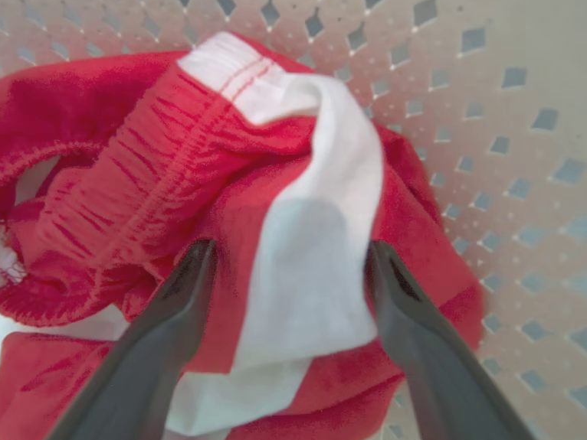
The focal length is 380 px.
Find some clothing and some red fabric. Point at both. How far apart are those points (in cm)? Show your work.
Clothing: at (221, 146), depth ≈ 9.4 cm
Red fabric: at (169, 177), depth ≈ 9.4 cm
Gap across the image ≈ 1.5 cm
Depth gap = 9.4 - 9.4 = 0.0 cm
Distance = sqrt(gap across the image^2 + depth gap^2) = sqrt(1.5^2 + 0.0^2) = 1.5 cm
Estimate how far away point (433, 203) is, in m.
0.133
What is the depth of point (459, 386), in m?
0.064
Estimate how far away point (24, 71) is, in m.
0.112
